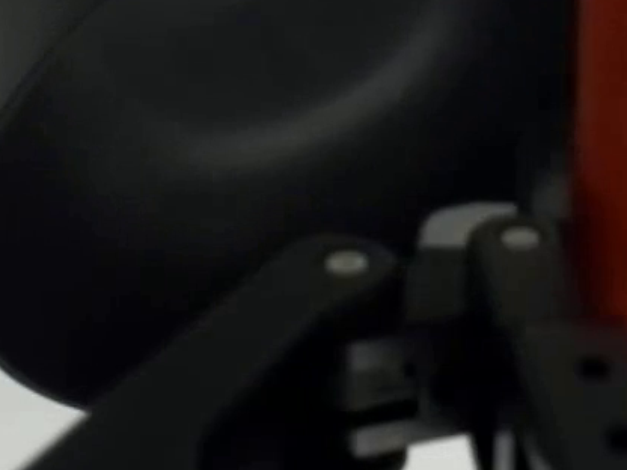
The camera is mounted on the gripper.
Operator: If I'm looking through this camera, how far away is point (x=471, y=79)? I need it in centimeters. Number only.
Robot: 23.9
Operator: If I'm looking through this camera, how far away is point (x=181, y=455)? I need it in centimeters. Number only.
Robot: 9.5
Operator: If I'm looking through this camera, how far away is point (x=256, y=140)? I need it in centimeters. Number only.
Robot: 24.1
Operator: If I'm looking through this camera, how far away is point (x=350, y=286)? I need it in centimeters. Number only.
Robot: 11.9
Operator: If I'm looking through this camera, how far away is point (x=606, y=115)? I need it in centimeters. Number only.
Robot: 13.0
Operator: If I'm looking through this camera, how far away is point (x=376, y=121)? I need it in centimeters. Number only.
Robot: 24.4
